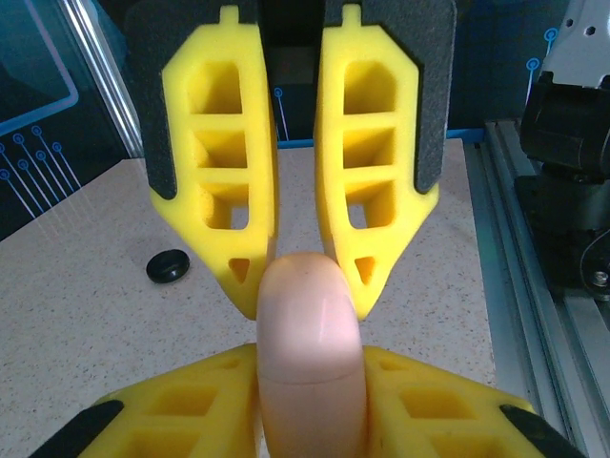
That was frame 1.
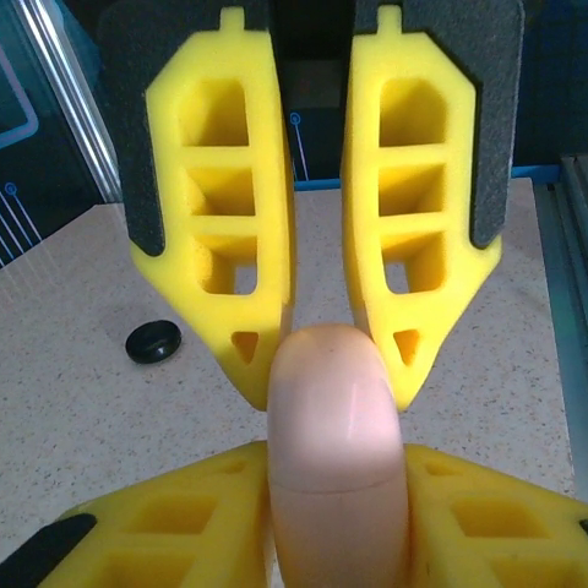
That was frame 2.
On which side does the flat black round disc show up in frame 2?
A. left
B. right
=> A. left
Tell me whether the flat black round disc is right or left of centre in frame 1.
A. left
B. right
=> A. left
